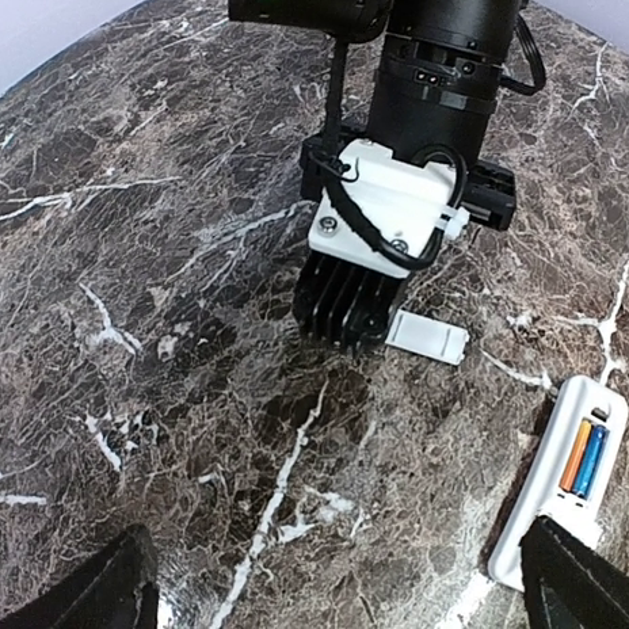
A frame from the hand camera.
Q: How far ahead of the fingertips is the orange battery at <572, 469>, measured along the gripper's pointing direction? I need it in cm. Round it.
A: 11 centimetres more.
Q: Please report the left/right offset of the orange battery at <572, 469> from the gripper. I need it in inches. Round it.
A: 5 inches right or so.
